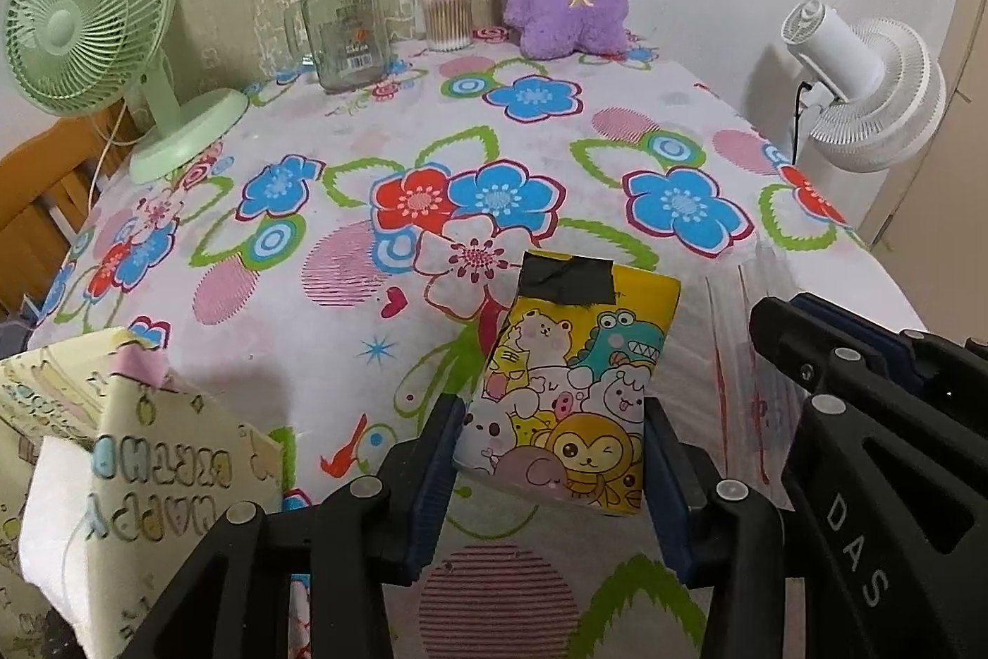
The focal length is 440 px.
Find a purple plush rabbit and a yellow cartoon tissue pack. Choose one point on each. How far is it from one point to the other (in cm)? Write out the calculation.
Purple plush rabbit: pixel (565, 2), depth: about 36.5 cm
Yellow cartoon tissue pack: pixel (553, 425), depth: about 10.8 cm
Difference across the image: about 32.6 cm
Depth difference = 36.5 - 10.8 = 25.7 cm
Total distance = sqrt(difference across the image^2 + depth difference^2) = sqrt(32.6^2 + 25.7^2) = 41.5 cm
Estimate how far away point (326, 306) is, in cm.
20.6
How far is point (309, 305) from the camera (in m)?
0.206
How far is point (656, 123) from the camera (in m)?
0.319
